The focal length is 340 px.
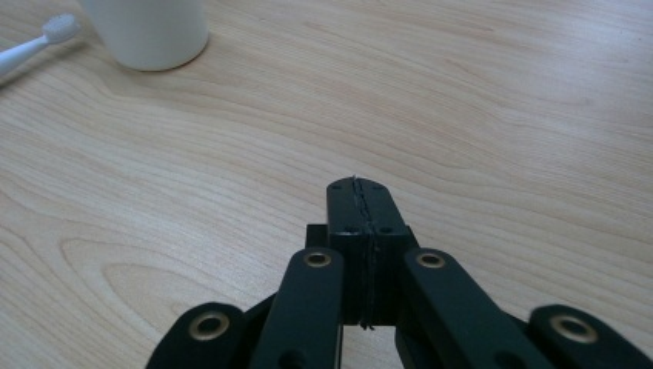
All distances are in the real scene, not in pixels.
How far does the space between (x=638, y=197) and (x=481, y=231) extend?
91 millimetres

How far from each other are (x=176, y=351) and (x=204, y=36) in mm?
239

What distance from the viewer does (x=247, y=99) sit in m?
0.215

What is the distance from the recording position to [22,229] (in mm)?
161

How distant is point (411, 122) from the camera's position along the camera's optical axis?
8.05 inches

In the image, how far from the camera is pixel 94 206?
6.63 inches

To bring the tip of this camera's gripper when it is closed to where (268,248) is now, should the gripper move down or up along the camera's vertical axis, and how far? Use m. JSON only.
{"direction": "down", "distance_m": 0.021}

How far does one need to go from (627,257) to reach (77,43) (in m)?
0.367

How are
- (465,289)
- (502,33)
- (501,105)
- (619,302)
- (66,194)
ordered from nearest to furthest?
(465,289), (619,302), (66,194), (501,105), (502,33)

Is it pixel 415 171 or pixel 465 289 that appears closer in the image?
pixel 465 289

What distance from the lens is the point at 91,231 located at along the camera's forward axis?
16.1 centimetres

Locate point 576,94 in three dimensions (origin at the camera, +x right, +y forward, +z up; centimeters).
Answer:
(16.8, 22.1, 6.1)

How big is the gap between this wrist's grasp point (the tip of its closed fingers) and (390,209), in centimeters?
2.4

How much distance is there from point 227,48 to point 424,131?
0.156 meters

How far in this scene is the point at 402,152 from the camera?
0.625ft

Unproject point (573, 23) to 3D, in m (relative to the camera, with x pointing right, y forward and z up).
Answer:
(0.203, 0.270, 0.132)

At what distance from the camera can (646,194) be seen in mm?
176

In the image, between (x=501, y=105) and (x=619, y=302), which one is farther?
(x=501, y=105)

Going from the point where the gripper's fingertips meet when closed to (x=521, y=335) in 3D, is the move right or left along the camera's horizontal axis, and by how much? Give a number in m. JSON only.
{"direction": "right", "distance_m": 0.021}

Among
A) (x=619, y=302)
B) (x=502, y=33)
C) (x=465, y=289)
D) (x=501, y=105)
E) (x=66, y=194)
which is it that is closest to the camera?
(x=465, y=289)

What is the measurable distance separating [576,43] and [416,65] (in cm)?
13.1

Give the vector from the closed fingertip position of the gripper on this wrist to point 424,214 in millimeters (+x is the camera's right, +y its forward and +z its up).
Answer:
(41, 56, -6)

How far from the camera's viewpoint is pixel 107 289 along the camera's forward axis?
0.145 meters

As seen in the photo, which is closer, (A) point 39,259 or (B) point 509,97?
(A) point 39,259

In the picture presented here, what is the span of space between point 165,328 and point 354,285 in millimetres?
98

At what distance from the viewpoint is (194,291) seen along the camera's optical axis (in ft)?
0.476

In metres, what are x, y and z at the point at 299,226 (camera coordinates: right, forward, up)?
(-0.012, 0.163, -0.020)
